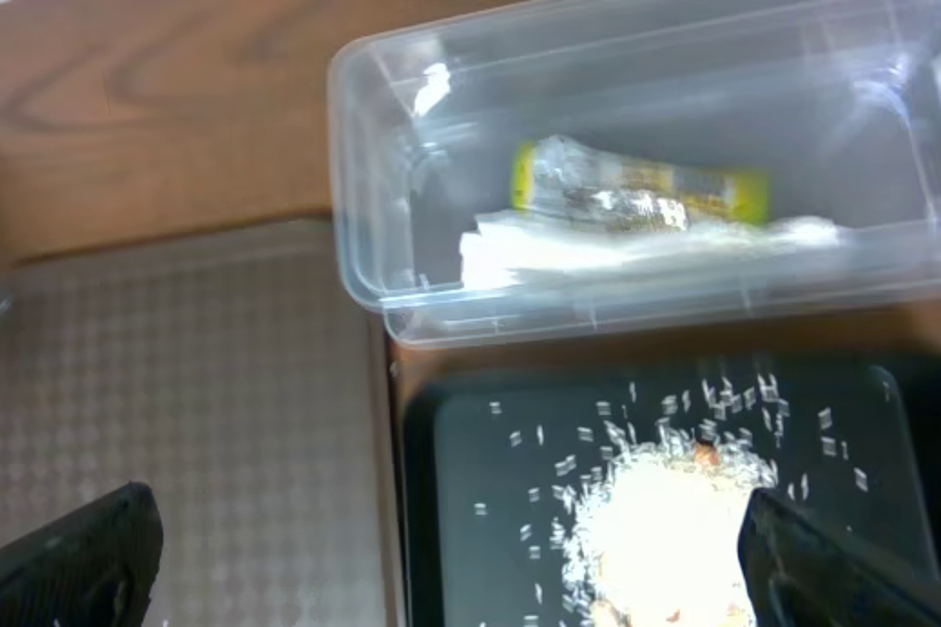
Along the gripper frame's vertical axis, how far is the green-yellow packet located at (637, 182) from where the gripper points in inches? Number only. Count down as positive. -0.4
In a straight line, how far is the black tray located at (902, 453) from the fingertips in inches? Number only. 12.4
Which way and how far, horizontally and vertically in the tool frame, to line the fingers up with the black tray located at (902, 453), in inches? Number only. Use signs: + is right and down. [9.2, 4.5]
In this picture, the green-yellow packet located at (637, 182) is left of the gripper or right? right
